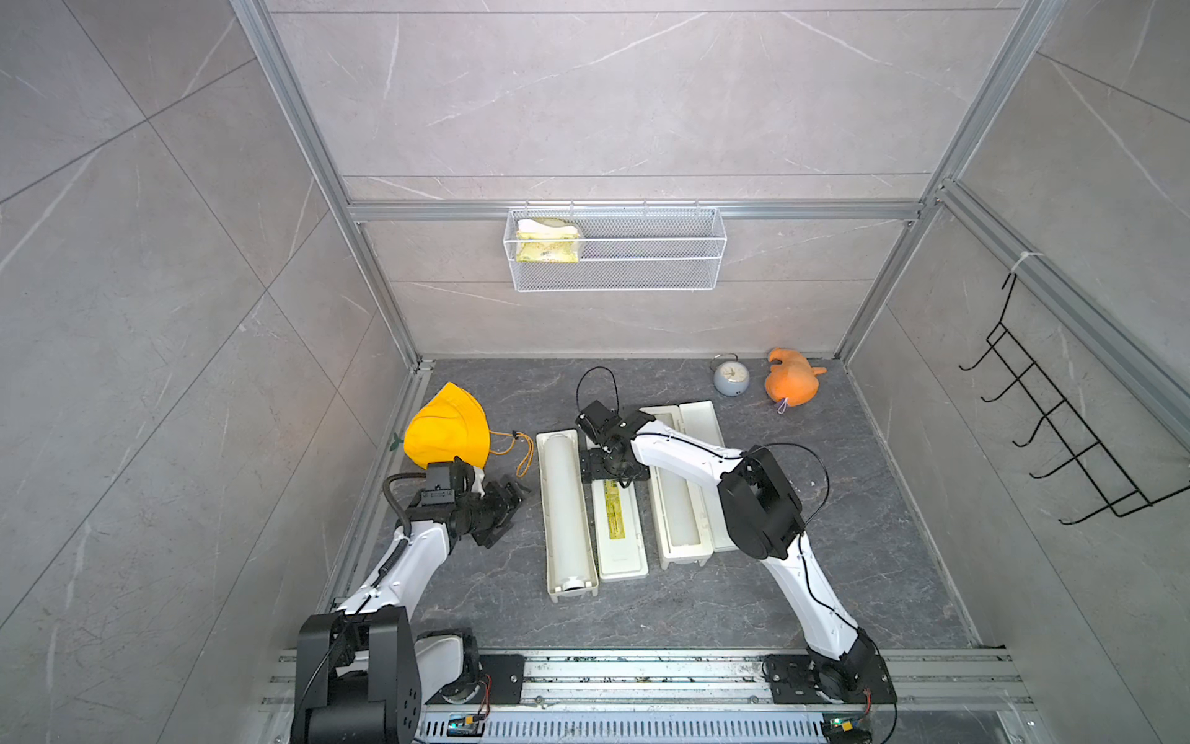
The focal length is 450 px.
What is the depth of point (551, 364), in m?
1.217
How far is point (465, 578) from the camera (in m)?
0.864
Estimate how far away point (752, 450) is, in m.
0.614
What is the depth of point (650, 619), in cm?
81.6
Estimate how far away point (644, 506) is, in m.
0.955
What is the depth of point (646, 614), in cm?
82.0
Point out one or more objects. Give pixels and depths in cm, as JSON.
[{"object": "orange plush toy", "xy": [793, 380], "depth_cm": 107.7}, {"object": "small grey alarm clock", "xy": [731, 377], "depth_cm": 113.2}]
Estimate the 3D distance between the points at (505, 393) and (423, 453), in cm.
25.0
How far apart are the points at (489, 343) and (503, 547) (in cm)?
57.1
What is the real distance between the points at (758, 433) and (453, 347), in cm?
83.7
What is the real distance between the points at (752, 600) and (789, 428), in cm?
42.5
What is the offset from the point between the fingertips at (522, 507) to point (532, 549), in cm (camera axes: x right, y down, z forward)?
1.6, 8.8, 1.8
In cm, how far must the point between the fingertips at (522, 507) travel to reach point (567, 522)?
9.2
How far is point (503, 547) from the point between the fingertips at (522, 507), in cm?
9.8
